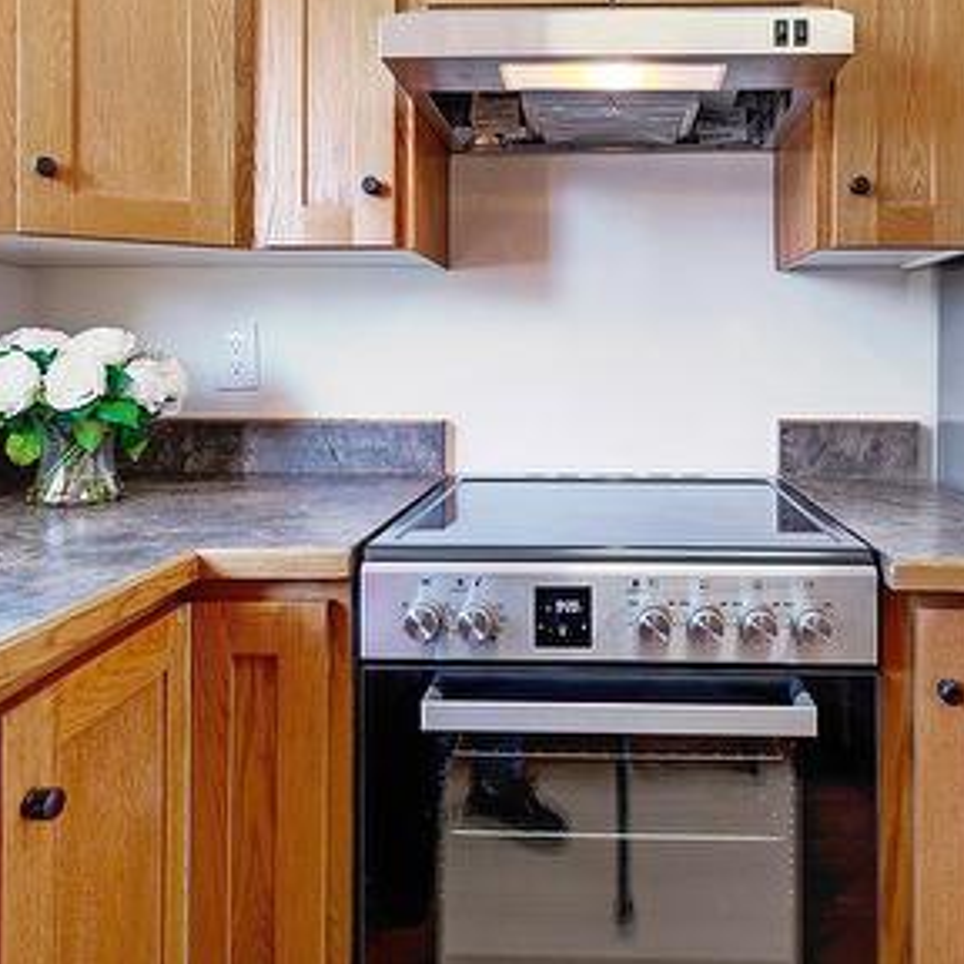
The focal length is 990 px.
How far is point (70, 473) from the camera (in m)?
1.562
